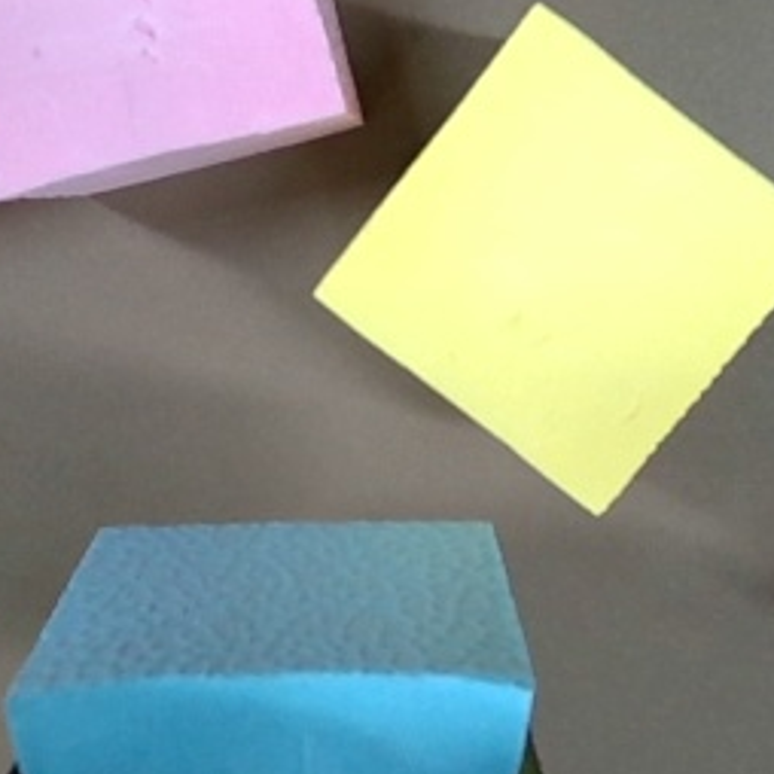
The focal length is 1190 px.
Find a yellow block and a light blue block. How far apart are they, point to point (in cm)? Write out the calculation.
Yellow block: pixel (574, 257), depth ≈ 19.3 cm
Light blue block: pixel (269, 720), depth ≈ 12.6 cm
Offset in the image plane ≈ 7.2 cm
Depth offset = 19.3 − 12.6 = 6.7 cm
Total distance = √(offset in the image plane² + depth offset²) = √(7.2² + 6.7²) = 9.8 cm
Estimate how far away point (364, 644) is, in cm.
13.2
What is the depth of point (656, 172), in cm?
18.9
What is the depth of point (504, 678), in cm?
12.8
